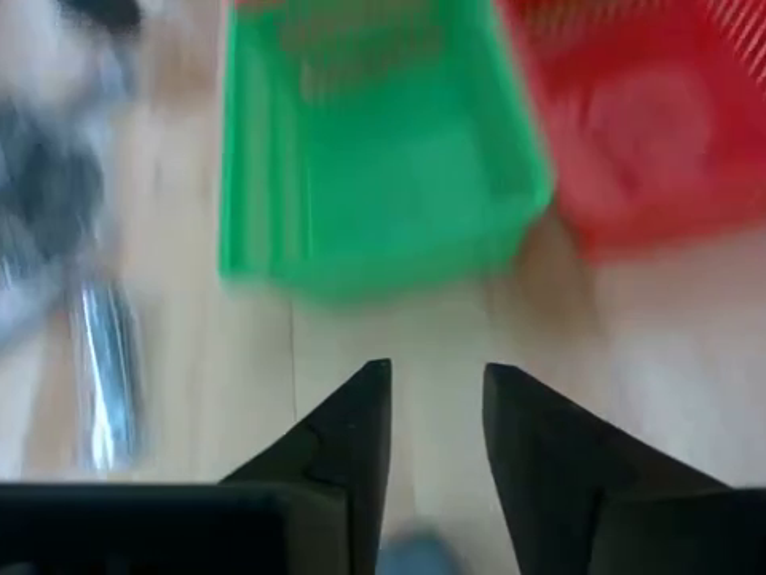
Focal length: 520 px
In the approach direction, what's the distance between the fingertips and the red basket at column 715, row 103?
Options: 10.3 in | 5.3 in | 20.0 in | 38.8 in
5.3 in
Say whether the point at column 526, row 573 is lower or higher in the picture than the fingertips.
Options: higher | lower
lower
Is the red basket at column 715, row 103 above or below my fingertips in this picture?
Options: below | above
above
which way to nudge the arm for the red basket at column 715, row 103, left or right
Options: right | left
right
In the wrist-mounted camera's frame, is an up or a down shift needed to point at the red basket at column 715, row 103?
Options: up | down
up
